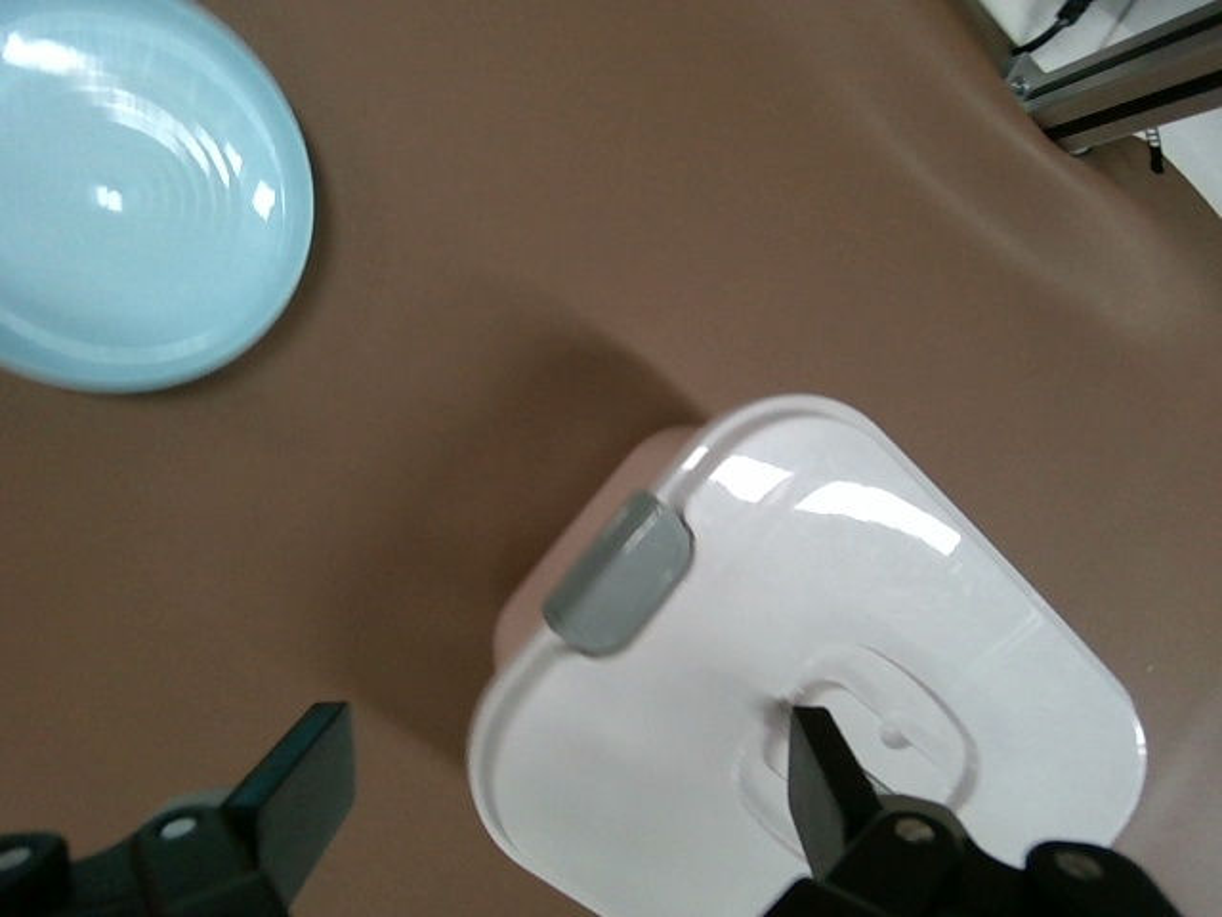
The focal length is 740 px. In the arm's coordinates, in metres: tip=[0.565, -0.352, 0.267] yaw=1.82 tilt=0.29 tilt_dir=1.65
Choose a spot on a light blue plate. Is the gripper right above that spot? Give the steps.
Light blue plate: at (159, 190)
Going straight down, the gripper lands at: (463, 516)
Offset right in the image ≈ -0.138 m
Offset up in the image ≈ 0.172 m
Image right, in the arm's axes = (cos(yaw), sin(yaw)) = (cos(1.82), sin(1.82)) = (-0.247, 0.969)
Image up, in the arm's axes = (-sin(yaw), cos(yaw)) = (-0.969, -0.247)
Move = offset right × image right + offset up × image up = -0.138 × (-0.247, 0.969) + 0.172 × (-0.969, -0.247) = (-0.133, -0.176) m
New position = tip + move = (0.565, -0.352) + (-0.133, -0.176) = (0.432, -0.528) m
Length of the move = √((-0.133)² + (-0.176)²) = 0.221 m
Lined up (within 0.02 m)? 0.221 ≥ 0.02, so no
